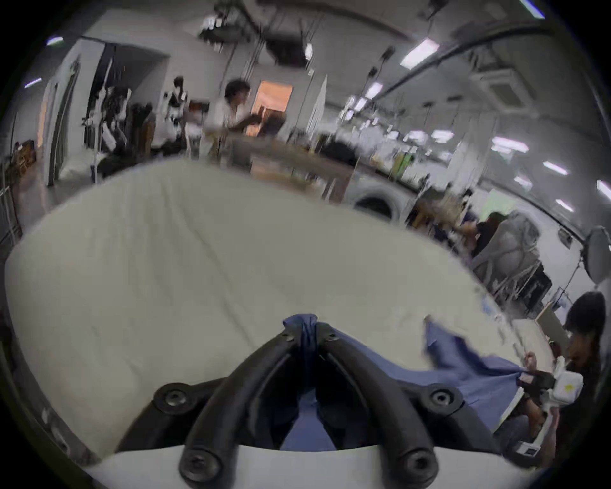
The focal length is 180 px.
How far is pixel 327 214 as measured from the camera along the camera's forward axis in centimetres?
76.4

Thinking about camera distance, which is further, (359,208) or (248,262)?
(359,208)

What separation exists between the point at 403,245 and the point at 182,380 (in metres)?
0.933

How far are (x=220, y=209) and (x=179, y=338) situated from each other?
382 millimetres

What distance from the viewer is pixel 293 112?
15.680 ft

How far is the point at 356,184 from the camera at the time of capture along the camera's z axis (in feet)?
4.093

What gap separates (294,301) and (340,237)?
0.348m

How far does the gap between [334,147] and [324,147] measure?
3.33 inches

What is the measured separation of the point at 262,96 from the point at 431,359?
682.1cm

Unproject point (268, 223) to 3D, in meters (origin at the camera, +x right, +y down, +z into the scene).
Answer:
(-0.107, -0.064, 0.512)

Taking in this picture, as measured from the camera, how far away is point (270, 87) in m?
4.333

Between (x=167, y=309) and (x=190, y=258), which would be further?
(x=190, y=258)

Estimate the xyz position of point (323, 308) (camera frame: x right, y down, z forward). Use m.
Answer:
(0.034, 0.119, 0.328)

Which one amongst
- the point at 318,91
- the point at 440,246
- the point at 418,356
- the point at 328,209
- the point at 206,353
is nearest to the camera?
the point at 206,353

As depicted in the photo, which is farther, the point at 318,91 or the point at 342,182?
the point at 318,91

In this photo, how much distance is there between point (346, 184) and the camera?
1.266m

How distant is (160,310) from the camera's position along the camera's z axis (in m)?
0.198

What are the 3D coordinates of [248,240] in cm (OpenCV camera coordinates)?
(-13.5, -1.2, 41.0)

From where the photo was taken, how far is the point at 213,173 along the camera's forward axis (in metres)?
0.701

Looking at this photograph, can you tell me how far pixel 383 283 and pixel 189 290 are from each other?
46.1 cm

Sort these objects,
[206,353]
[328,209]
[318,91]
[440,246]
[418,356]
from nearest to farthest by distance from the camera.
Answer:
[206,353] < [418,356] < [328,209] < [440,246] < [318,91]

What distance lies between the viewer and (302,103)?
4.619m

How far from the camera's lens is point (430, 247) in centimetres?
100.6
